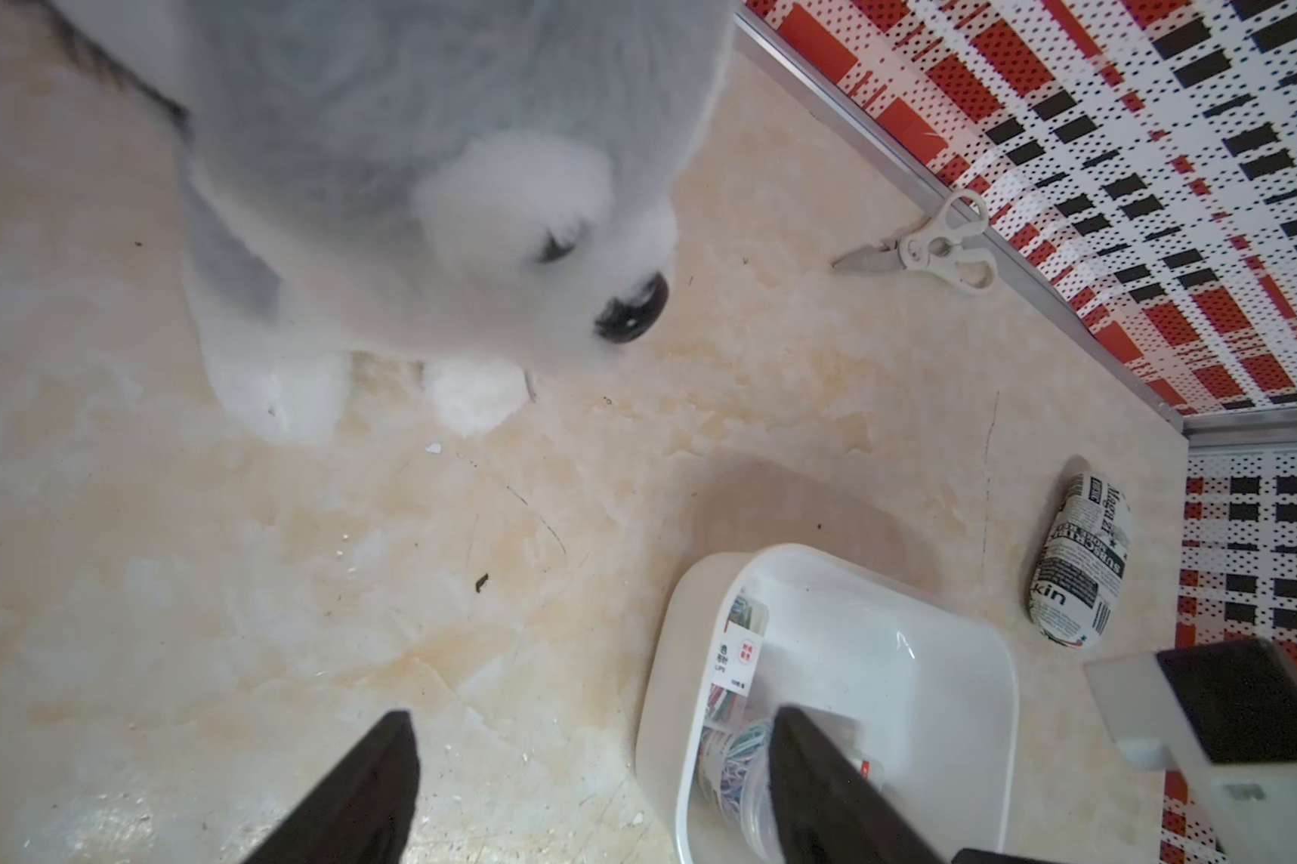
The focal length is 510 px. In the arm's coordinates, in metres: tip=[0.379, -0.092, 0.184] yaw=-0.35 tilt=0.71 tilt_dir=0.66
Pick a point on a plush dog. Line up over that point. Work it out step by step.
Plush dog: at (406, 156)
Going straight down, the gripper lands at: (444, 595)
Offset right in the image ≈ -0.038 m
Offset up in the image ≈ 0.084 m
Image right, in the arm's axes = (cos(yaw), sin(yaw)) = (cos(-0.35), sin(-0.35)) = (0.939, -0.343)
Image up, in the arm's axes = (-sin(yaw), cos(yaw)) = (0.343, 0.939)
Move = offset right × image right + offset up × image up = -0.038 × (0.939, -0.343) + 0.084 × (0.343, 0.939) = (-0.007, 0.092) m
New position = tip + move = (0.379, -0.092) + (-0.007, 0.092) = (0.372, 0.000) m
Length of the move = √((-0.007)² + 0.092²) = 0.092 m
Lined up before moving (within 0.02 m)? 0.092 ≥ 0.02, so no
